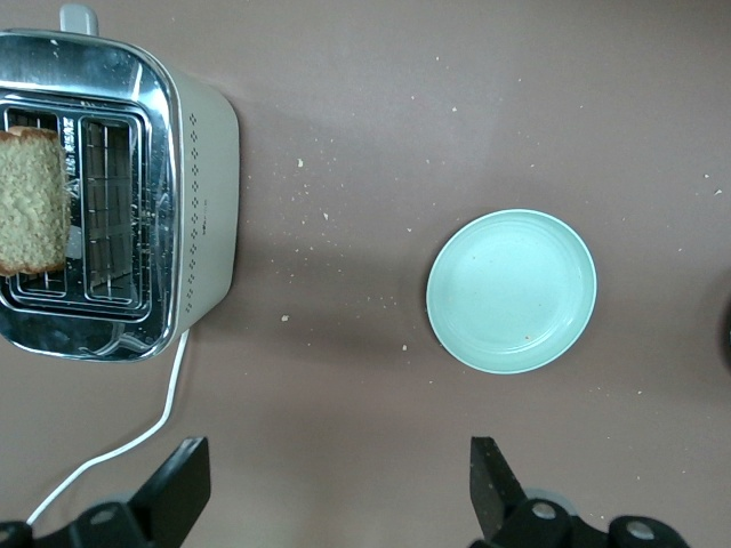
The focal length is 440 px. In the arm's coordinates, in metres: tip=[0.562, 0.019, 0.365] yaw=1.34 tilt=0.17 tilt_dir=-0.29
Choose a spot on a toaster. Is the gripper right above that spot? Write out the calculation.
Toaster: at (206, 206)
Spot straight below the gripper: (363, 252)
Error right in the image ≈ -0.135 m
Error up in the image ≈ 0.068 m
Image right, in the arm's axes = (cos(yaw), sin(yaw)) = (cos(1.34), sin(1.34)) = (0.229, 0.973)
Image up, in the arm's axes = (-sin(yaw), cos(yaw)) = (-0.973, 0.229)
Move = error right × image right + error up × image up = -0.135 × (0.229, 0.973) + 0.068 × (-0.973, 0.229) = (-0.097, -0.116) m
Target = tip + move = (0.562, 0.019) + (-0.097, -0.116) = (0.465, -0.097) m
Distance to move = √((-0.097)² + (-0.116)²) = 0.151 m
Lined up (within 0.02 m)? 0.151 ≥ 0.02, so no
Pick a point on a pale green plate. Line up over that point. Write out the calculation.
Pale green plate: at (512, 290)
Spot straight below the gripper: (363, 252)
Error right in the image ≈ 0.178 m
Error up in the image ≈ -0.048 m
Image right, in the arm's axes = (cos(yaw), sin(yaw)) = (cos(1.34), sin(1.34)) = (0.229, 0.973)
Image up, in the arm's axes = (-sin(yaw), cos(yaw)) = (-0.973, 0.229)
Move = error right × image right + error up × image up = 0.178 × (0.229, 0.973) + (-0.048) × (-0.973, 0.229) = (0.087, 0.162) m
Target = tip + move = (0.562, 0.019) + (0.087, 0.162) = (0.649, 0.181) m
Distance to move = √(0.087² + 0.162²) = 0.184 m
Lined up to begin with (within 0.02 m)? 0.184 ≥ 0.02, so no
